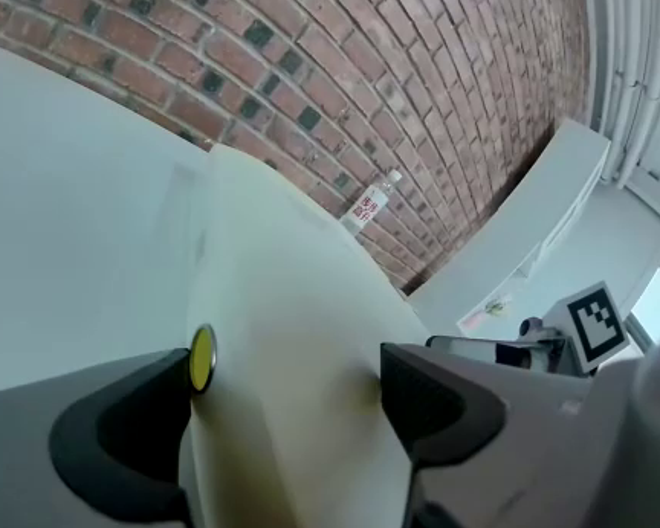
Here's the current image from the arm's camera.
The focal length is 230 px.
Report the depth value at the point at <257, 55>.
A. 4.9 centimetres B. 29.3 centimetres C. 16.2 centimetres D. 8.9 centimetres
B
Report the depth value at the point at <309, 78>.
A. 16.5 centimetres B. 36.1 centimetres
B
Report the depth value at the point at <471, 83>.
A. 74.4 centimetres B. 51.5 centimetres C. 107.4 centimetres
B
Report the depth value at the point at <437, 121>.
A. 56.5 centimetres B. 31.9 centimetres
A
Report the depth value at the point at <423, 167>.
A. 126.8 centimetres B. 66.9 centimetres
B
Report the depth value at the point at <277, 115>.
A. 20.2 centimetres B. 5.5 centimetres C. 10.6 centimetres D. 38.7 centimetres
D
